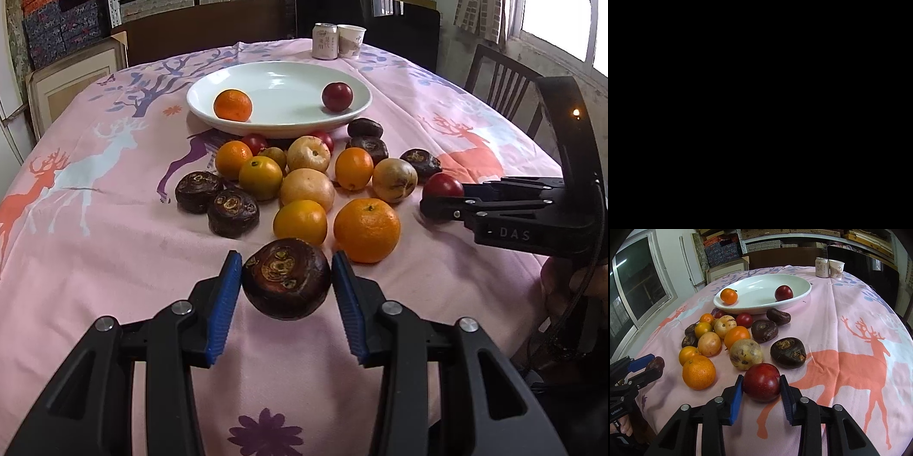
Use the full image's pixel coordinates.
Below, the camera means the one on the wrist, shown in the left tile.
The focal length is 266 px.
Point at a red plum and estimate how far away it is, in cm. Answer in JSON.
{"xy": [337, 95], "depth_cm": 32.2}
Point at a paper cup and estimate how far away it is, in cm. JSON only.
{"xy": [351, 41], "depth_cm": 56.0}
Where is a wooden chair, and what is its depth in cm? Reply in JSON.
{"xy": [500, 90], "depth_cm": 69.1}
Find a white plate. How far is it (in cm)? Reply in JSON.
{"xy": [290, 124], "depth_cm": 25.5}
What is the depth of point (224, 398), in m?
0.102
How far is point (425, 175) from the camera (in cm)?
23.5
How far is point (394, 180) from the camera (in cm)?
20.5
